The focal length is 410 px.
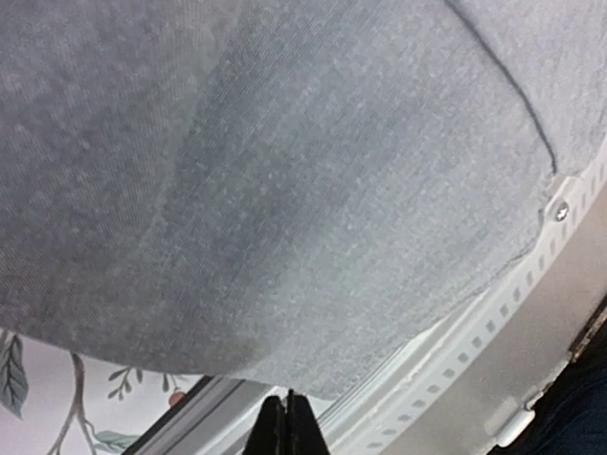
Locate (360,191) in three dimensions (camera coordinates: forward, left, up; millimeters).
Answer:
(97, -14, 8)

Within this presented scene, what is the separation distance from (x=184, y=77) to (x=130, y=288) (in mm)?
43

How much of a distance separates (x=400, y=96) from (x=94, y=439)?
4.90 inches

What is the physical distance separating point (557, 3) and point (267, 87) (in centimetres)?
10.8

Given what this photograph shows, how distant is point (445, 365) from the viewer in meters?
0.188

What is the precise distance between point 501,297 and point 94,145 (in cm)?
18.9

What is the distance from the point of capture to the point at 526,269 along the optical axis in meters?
0.187

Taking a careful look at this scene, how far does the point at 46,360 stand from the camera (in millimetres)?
77

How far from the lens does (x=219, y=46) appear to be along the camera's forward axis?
0.064 metres

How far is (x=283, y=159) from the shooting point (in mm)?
83

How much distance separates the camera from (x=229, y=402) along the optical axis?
0.378 ft

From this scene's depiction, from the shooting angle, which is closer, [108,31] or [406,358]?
[108,31]

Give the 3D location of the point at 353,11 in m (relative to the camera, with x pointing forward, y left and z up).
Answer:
(0.073, -0.010, 0.042)

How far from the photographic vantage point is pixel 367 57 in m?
0.080

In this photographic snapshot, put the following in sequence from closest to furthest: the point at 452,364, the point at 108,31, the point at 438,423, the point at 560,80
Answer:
the point at 108,31 → the point at 560,80 → the point at 452,364 → the point at 438,423

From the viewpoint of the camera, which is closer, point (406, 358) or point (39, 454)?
point (39, 454)

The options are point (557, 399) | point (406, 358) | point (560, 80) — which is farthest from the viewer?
point (557, 399)

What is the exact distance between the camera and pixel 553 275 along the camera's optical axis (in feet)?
0.729

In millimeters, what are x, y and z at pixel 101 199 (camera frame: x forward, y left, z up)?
(66, 35, 5)

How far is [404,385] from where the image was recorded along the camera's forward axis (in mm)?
173

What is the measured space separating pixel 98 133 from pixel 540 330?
12.48 inches

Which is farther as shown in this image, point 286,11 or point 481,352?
point 481,352
